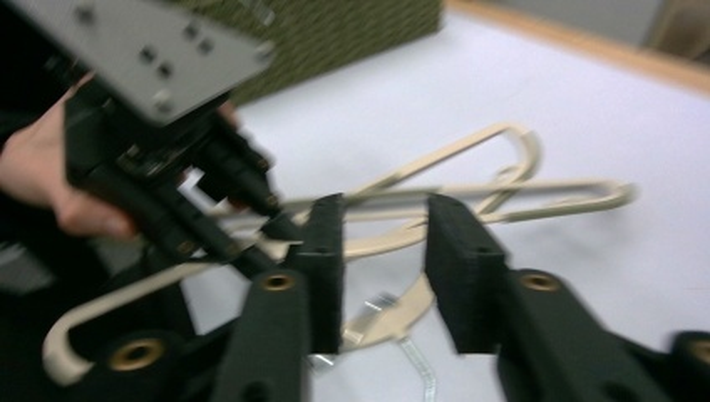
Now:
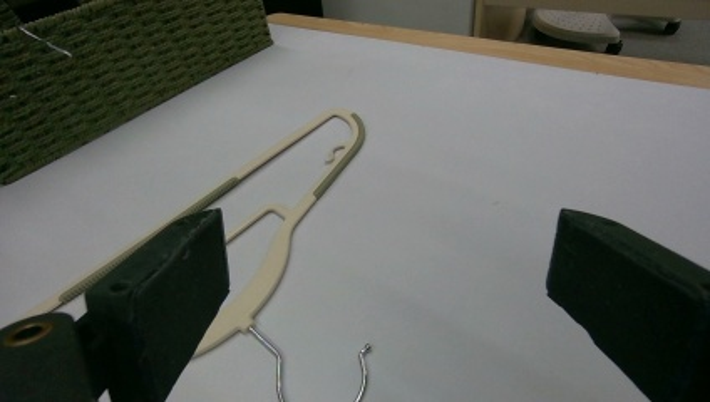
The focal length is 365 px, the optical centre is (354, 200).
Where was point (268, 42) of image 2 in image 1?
[437, 30]
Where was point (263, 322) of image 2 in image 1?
[416, 336]
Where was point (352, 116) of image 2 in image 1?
[526, 135]
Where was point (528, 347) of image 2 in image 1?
out of view
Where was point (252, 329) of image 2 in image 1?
[407, 339]
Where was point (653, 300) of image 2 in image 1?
on the gripper
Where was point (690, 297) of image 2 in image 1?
on the gripper
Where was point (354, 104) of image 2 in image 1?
[527, 121]
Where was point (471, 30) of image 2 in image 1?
[647, 39]
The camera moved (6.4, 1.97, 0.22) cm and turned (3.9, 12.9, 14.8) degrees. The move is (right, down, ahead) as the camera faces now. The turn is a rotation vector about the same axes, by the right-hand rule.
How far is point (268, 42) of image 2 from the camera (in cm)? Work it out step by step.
In image 1: (437, 30)
Lens distortion: small
Corrected for the turn = (437, 30) rotated by (-3.9, -12.9, -14.8) degrees = (312, 57)
Disparity in x = 312 - 268 = 44 px
Pixels from centre = 312 - 354 = -42 px
Depth = (focal length * move right - pixels from centre * move ahead) / disparity = (365 * 6.4 - (-42) * 0.22) / 44 = (2336 - (-9.24)) / 44 = 2345.24 / 44 = 53.3 cm
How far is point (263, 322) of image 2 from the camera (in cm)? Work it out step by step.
In image 1: (416, 336)
Lens distortion: small
Corrected for the turn = (416, 336) rotated by (-3.9, -12.9, -14.8) degrees = (371, 351)
Disparity in x = 371 - 263 = 108 px
Pixels from centre = 371 - 354 = 17 px
Depth = (focal length * move right - pixels from centre * move ahead) / disparity = (365 * 6.4 - 17 * 0.22) / 108 = (2336 - 3.74) / 108 = 2332.26 / 108 = 21.6 cm
